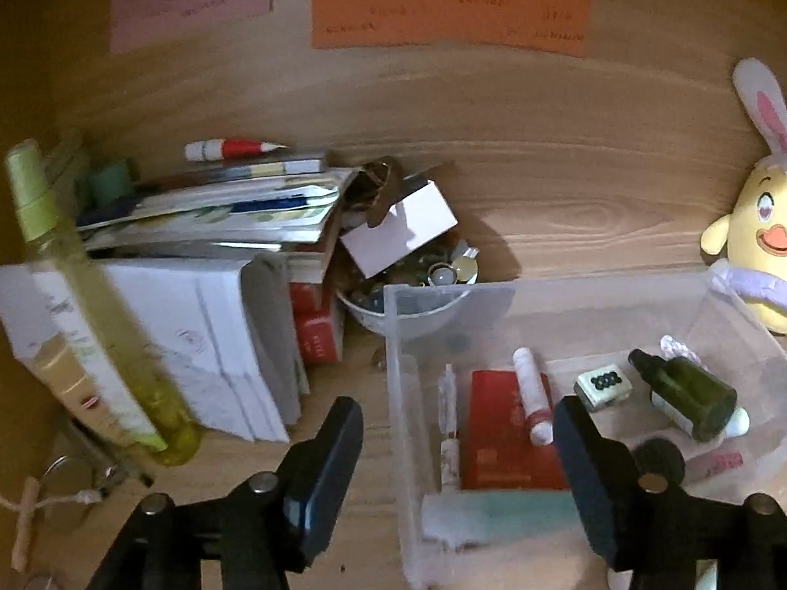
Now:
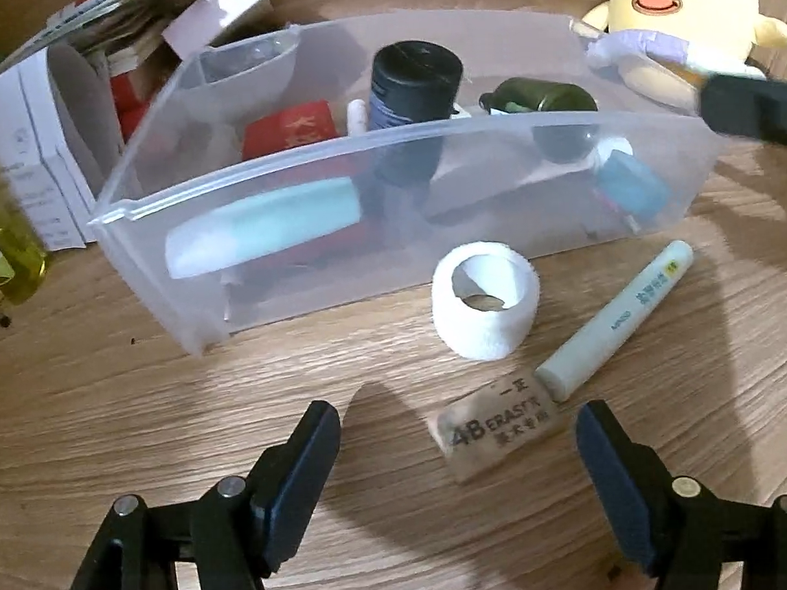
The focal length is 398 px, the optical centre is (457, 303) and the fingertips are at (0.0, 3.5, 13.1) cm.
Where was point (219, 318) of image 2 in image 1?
[445, 568]
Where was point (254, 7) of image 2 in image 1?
[443, 233]
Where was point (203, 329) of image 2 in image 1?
[429, 575]
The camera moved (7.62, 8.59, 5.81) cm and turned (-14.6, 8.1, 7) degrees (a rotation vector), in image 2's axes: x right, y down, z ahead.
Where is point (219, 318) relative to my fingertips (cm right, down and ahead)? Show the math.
In image 1: (445, 568)
Lens distortion: too large to triangulate
Depth ≈ 13.1 cm
Right of the camera ≈ -9.0 cm
Down from the camera ≈ 0.6 cm
From the fingertips = (right, down, depth) − fingertips = (-9.0, 0.6, 13.1) − (0.0, 3.5, 13.1) = (-9.0, -2.9, 0.0) cm
Would the fingertips close on that exact spot? no
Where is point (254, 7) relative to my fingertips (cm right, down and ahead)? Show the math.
In image 1: (443, 233)
Lens distortion: too large to triangulate
Depth ≈ 18.1 cm
Right of the camera ≈ -13.3 cm
Down from the camera ≈ -19.4 cm
From the fingertips = (right, down, depth) − fingertips = (-13.3, -19.4, 18.1) − (0.0, 3.5, 13.1) = (-13.3, -22.9, 5.0) cm
Would the fingertips close on that exact spot? no
